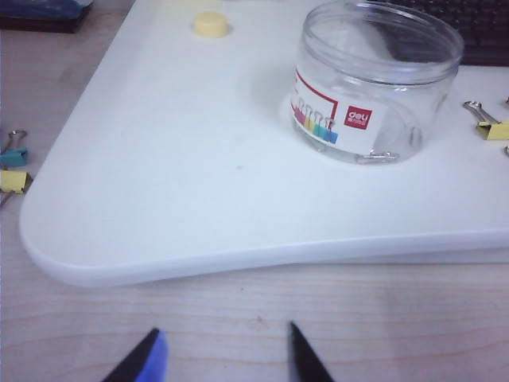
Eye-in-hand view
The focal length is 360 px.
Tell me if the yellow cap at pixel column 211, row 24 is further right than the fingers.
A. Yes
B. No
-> B. No
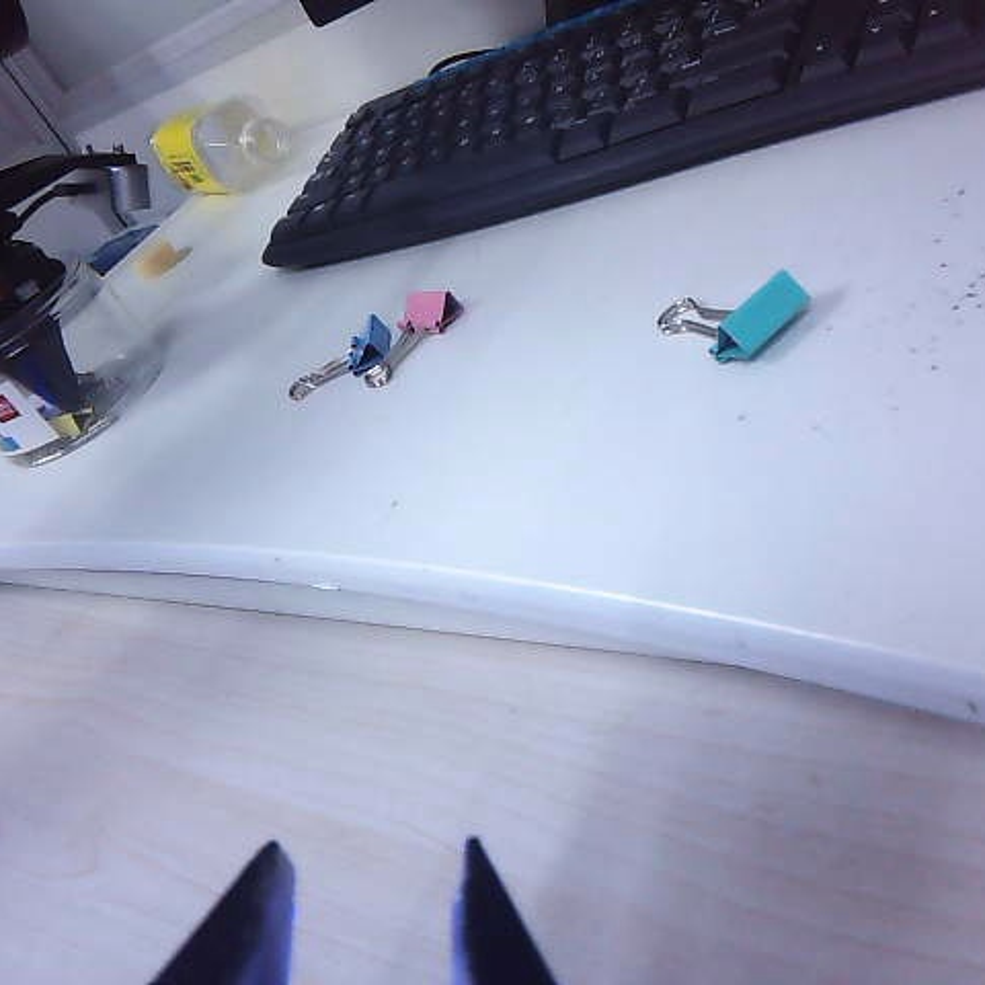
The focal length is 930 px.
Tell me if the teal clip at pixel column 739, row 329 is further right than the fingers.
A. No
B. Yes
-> B. Yes
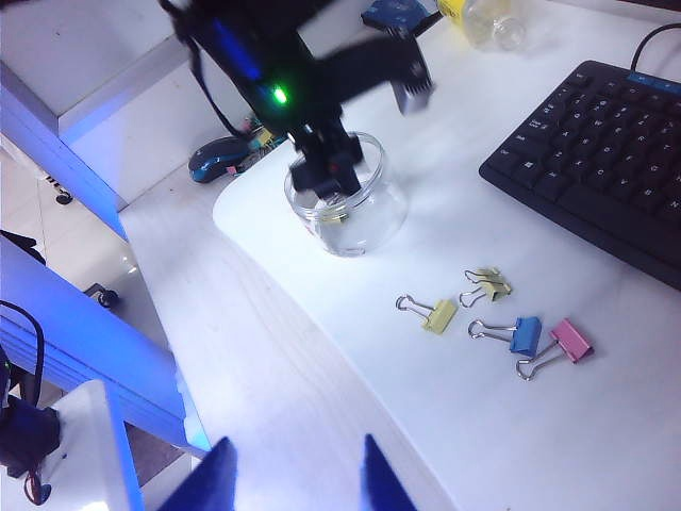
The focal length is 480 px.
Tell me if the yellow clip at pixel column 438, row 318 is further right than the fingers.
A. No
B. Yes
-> B. Yes
